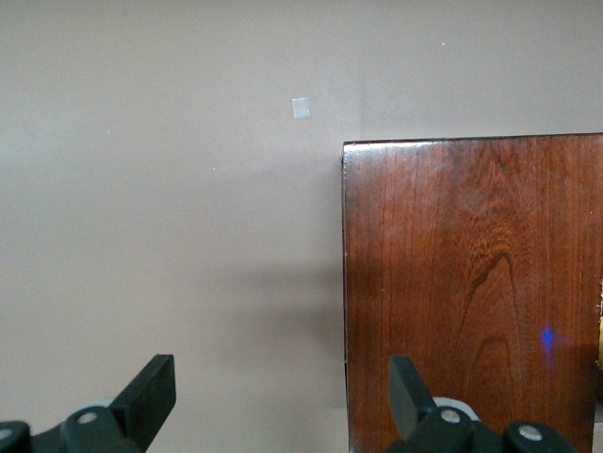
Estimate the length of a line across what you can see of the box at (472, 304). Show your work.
Actual size ≈ 27.7 cm
Edges: (472, 139), (472, 407)
Size in the image = 407 − 139 = 268 px
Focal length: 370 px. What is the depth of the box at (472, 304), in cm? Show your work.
Distance from the camera = focal length × actual size ÷ size in the image = 370 × 27.7 ÷ 268 = 38.2 cm
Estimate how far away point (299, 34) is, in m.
0.546
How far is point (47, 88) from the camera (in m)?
0.583
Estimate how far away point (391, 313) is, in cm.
37.5
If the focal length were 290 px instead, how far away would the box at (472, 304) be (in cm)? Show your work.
Distance from the camera = focal length × actual size ÷ size in the image = 290 × 27.7 ÷ 268 = 30.0 cm
